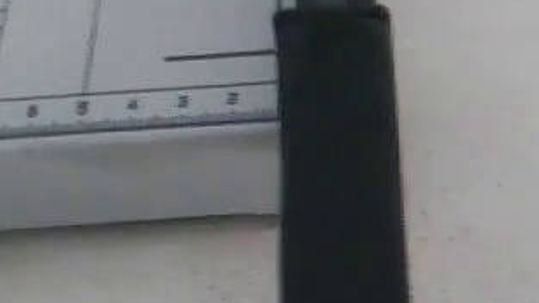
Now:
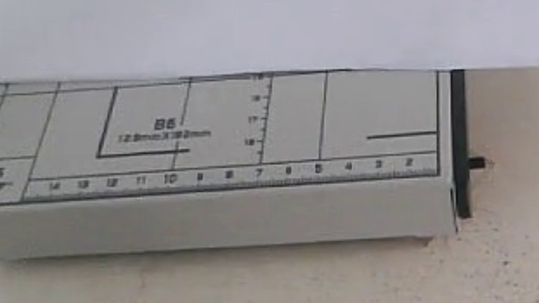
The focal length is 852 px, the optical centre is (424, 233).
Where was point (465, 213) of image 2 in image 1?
hidden
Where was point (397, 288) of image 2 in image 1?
[227, 294]
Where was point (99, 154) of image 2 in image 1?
out of view
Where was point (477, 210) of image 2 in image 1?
hidden
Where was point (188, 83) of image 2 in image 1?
out of view
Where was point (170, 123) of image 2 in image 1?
out of view
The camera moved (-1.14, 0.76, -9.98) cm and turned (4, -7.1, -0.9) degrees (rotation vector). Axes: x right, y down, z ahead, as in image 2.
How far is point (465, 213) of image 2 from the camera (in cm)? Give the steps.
In image 1: hidden, so can't triangulate
Estimated depth ≈ 29.9 cm
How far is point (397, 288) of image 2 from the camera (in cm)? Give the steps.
In image 1: (227, 294)
Lens distortion: small
Without the rotation = (227, 294) rotated by (-4, 7.1, 0.9) degrees = (333, 350)
Parallax in x = 333 - 397 = -64 px
Pixels from centre = 333 - 424 = -91 px
Depth = (focal length · move right - pixels from centre · move ahead) / parallax = (852 · (-1.14) - (-91) · (-9.98)) / (-64) = (-971.28 - 908.18) / (-64) = -1879.46 / (-64) = 29.4 cm
